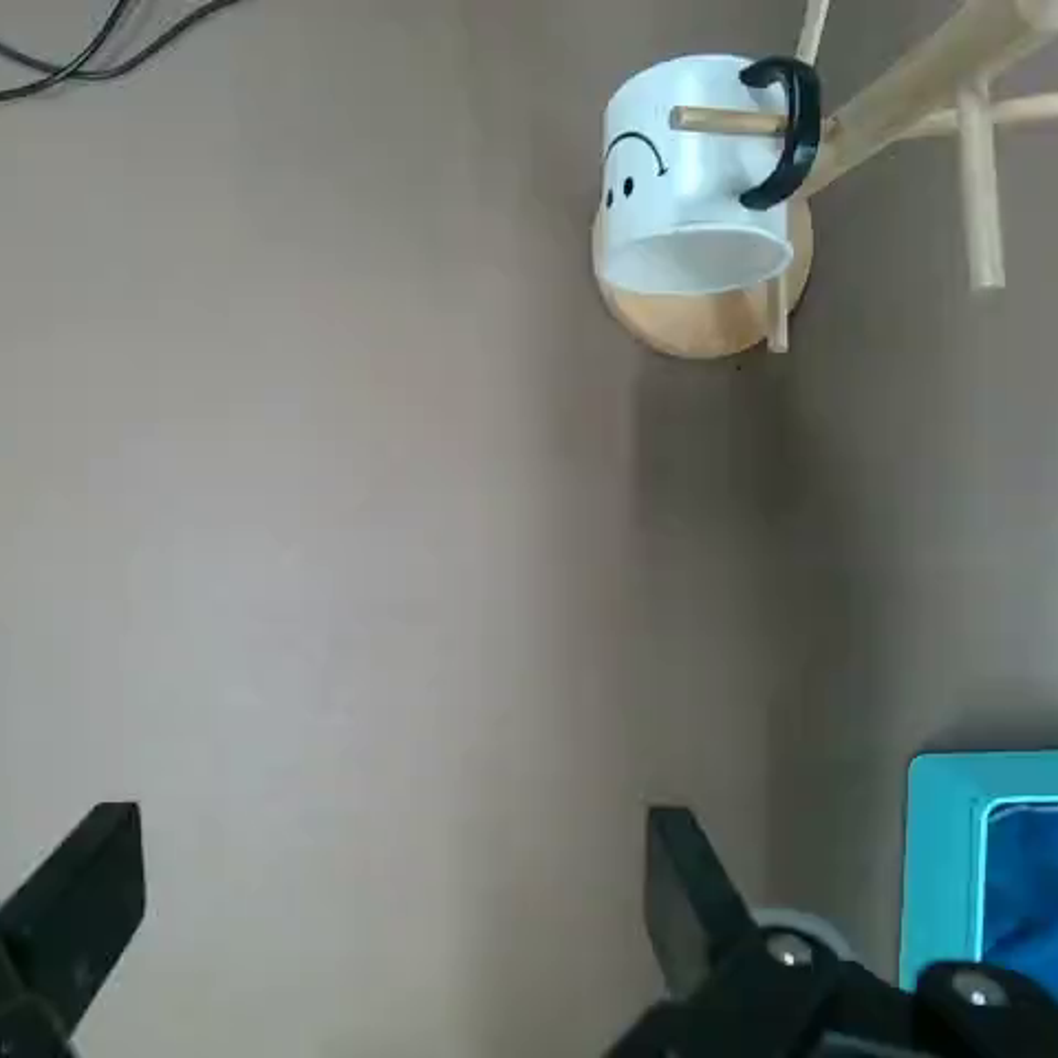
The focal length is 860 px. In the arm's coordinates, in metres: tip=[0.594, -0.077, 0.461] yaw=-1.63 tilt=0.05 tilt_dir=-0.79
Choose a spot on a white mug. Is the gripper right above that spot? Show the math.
White mug: pixel (693, 208)
Spot straight below the gripper: (422, 555)
Gap right in the picture ≈ 0.125 m
Gap up in the picture ≈ 0.178 m
Picture right, in the arm's axes = (cos(yaw), sin(yaw)) = (cos(-1.63), sin(-1.63)) = (-0.059, -0.998)
Picture up, in the arm's axes = (-sin(yaw), cos(yaw)) = (0.998, -0.059)
Move = gap right × picture right + gap up × picture up = 0.125 × (-0.059, -0.998) + 0.178 × (0.998, -0.059) = (0.170, -0.135) m
Target = tip + move = (0.594, -0.077) + (0.170, -0.135) = (0.764, -0.212) m
Length of the move = √(0.170² + (-0.135)²) = 0.217 m
Lined up (within 0.02 m)? 0.217 ≥ 0.02, so no
